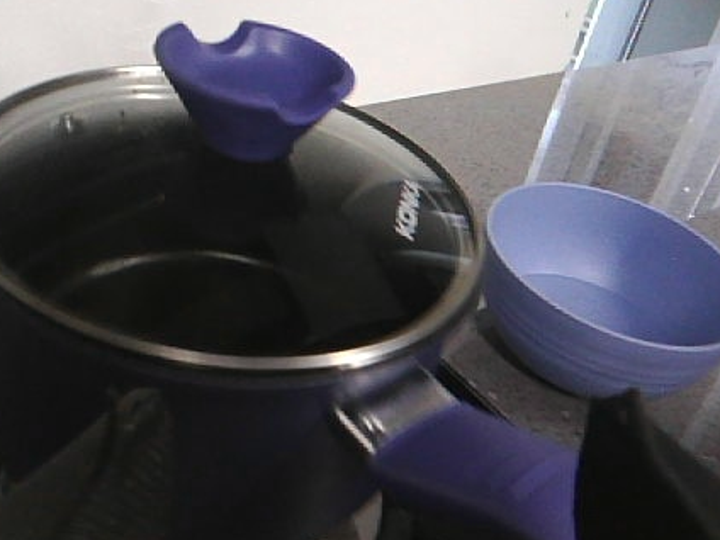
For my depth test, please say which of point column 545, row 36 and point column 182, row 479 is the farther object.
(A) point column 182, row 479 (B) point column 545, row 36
(B) point column 545, row 36

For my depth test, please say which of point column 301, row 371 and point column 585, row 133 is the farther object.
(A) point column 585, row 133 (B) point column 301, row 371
(A) point column 585, row 133

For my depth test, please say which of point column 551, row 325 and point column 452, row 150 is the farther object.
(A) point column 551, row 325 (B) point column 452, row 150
(B) point column 452, row 150

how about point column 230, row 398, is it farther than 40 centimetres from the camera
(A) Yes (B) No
(B) No

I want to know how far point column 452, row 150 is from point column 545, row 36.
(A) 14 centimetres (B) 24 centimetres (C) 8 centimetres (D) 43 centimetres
(B) 24 centimetres

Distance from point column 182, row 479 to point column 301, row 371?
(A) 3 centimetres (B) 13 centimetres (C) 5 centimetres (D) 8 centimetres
(C) 5 centimetres

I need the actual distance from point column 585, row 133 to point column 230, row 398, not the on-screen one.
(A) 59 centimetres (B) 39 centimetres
(A) 59 centimetres

